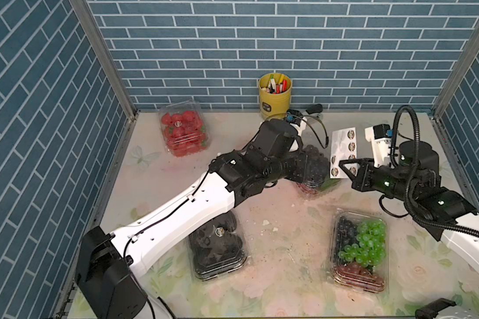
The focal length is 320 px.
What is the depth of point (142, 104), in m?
1.247
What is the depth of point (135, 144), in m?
1.135
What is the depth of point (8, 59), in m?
0.688
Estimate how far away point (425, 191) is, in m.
0.592
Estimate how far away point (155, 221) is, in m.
0.459
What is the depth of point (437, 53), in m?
1.084
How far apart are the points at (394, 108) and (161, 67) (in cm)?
89.2
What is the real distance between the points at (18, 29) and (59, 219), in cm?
47.9
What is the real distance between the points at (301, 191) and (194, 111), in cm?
46.5
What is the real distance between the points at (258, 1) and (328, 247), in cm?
72.5
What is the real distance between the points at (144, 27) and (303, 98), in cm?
59.8
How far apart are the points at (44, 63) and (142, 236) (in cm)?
61.5
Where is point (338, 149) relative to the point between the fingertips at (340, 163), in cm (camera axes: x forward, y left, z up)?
0.8, 0.4, 3.4
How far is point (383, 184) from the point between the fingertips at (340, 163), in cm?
13.5
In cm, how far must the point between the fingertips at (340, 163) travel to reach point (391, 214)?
17.3
